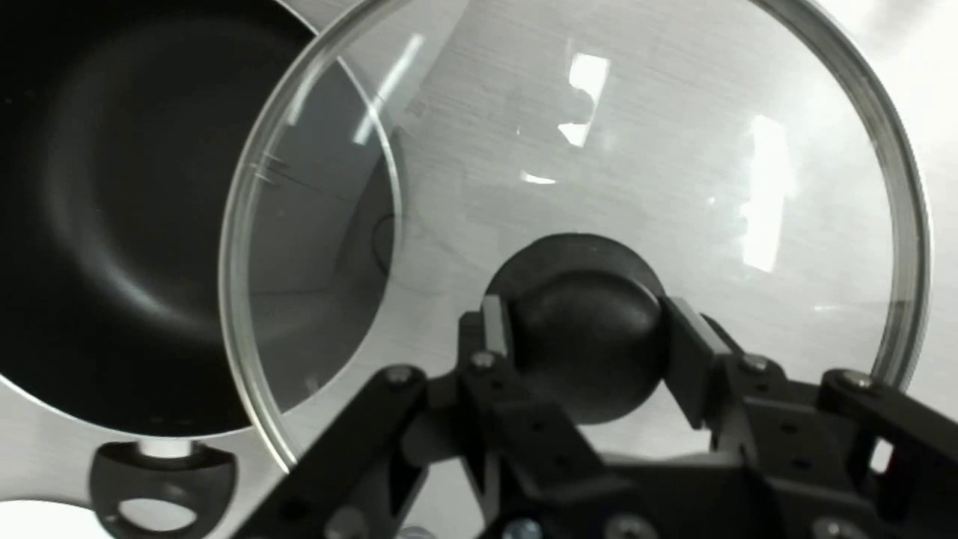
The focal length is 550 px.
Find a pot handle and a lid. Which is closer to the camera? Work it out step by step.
Pot handle: pixel (191, 481), depth: about 33.3 cm
Lid: pixel (480, 126), depth: about 37.4 cm
Depths: 33.3 < 37.4
Closer to the camera: pot handle
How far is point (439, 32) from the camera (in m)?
0.357
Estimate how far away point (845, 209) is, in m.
0.396
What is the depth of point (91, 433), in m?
0.360
